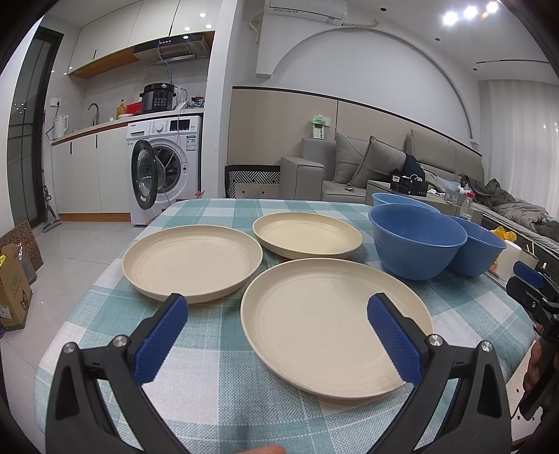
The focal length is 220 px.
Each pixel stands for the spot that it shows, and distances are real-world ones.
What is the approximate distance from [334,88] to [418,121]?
1.14 metres

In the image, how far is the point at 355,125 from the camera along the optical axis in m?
1.90

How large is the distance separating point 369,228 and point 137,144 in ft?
4.74

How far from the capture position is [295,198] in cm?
135.6

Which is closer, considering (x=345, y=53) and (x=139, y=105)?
(x=139, y=105)

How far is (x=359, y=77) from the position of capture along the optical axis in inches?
67.64

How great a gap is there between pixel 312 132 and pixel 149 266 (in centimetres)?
199.7

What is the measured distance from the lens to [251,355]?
6.41 inches

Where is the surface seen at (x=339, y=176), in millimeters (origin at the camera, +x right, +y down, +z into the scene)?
(543, -488, 1788)

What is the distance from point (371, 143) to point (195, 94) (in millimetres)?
1673

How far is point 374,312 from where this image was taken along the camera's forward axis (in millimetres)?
100

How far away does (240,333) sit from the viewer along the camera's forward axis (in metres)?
0.19

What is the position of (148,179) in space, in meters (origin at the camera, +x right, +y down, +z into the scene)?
(-0.941, -0.380, 1.320)

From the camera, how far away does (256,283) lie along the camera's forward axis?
222mm

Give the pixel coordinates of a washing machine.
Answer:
[164,168]

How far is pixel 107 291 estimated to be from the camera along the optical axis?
199mm

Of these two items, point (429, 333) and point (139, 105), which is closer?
point (429, 333)

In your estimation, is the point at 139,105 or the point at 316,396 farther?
the point at 139,105
